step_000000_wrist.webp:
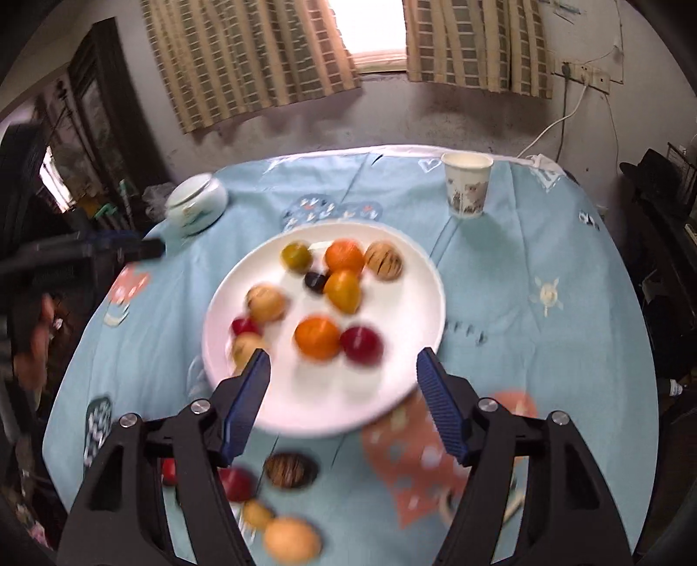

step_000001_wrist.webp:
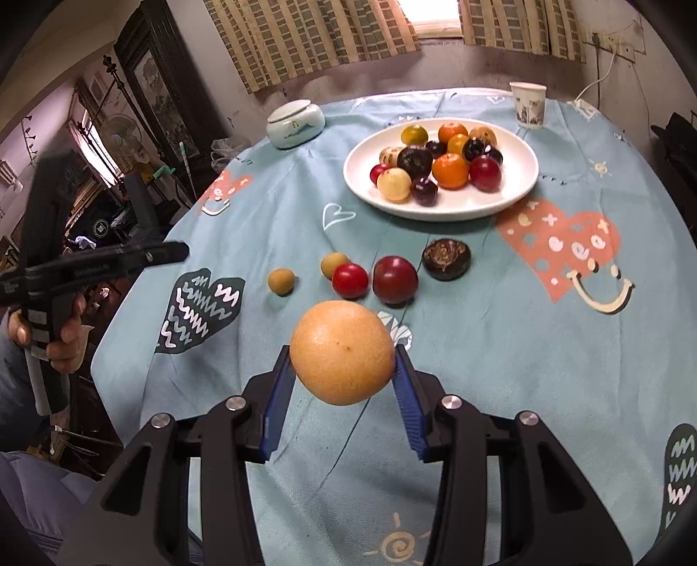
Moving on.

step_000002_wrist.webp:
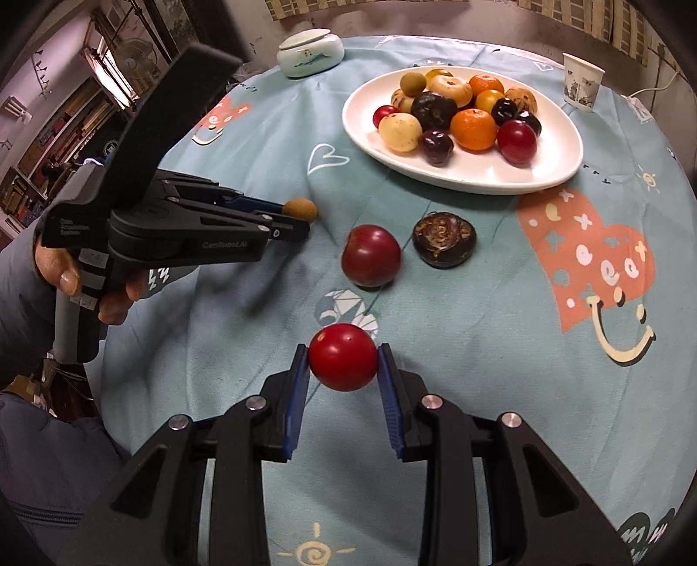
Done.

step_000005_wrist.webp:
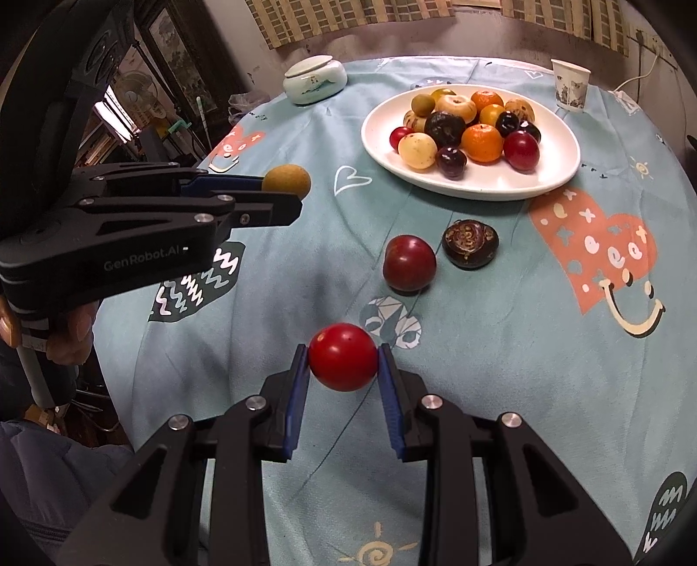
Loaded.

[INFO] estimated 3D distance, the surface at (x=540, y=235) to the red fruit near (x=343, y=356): 19.0 centimetres
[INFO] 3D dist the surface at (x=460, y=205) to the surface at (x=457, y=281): 7.8 centimetres
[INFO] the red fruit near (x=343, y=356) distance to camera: 10.6 centimetres
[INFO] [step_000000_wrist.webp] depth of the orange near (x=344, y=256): 28.2 centimetres
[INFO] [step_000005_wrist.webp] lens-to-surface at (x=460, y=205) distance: 21.7 centimetres
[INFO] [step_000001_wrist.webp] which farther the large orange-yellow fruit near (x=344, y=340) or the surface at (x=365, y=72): the surface at (x=365, y=72)
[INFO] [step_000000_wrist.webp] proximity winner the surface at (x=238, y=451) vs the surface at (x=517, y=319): the surface at (x=238, y=451)
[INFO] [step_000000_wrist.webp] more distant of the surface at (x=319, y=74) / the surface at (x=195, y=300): the surface at (x=319, y=74)
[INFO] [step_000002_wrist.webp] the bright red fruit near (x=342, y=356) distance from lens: 10.7 centimetres
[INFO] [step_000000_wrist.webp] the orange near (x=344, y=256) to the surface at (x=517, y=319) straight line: 19.2 centimetres
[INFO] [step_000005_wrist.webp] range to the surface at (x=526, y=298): 16.1 centimetres
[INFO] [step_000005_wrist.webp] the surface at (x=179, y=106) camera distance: 132.0 centimetres
